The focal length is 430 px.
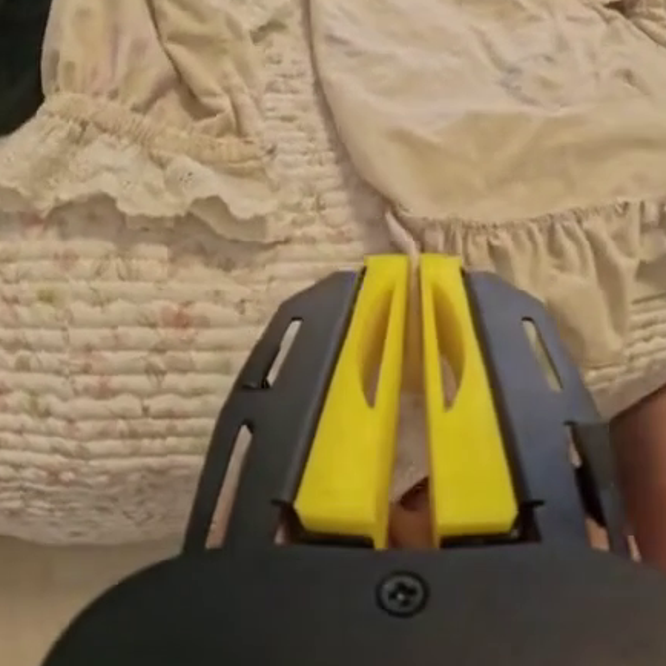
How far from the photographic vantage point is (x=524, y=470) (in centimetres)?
6.7

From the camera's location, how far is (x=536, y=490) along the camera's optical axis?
0.208 feet

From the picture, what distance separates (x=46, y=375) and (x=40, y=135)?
11.7 cm

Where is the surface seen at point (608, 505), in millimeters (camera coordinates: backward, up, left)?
(-61, -31, -44)

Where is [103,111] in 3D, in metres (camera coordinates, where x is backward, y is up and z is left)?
(-0.192, 0.106, 0.124)

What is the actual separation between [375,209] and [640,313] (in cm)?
15.9

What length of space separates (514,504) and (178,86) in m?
0.250

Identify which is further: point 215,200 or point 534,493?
point 215,200

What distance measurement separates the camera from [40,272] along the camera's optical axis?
6.60 inches

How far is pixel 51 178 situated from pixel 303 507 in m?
0.194

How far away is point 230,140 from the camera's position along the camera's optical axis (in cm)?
20.7

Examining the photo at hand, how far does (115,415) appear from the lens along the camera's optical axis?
174 mm

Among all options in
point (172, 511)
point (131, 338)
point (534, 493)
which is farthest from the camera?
point (172, 511)

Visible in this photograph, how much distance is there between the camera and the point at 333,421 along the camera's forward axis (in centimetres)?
8.0

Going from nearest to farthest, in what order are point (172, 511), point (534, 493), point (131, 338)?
point (534, 493) < point (131, 338) < point (172, 511)

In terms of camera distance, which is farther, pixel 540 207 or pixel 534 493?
pixel 540 207

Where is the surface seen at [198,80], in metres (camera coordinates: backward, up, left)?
(-0.212, 0.135, 0.081)

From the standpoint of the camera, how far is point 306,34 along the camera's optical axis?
256mm

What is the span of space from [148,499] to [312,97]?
0.235 m

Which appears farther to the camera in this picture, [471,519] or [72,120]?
[72,120]

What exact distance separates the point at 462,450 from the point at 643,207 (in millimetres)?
224

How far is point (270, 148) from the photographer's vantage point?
0.211m

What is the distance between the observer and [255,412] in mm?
83
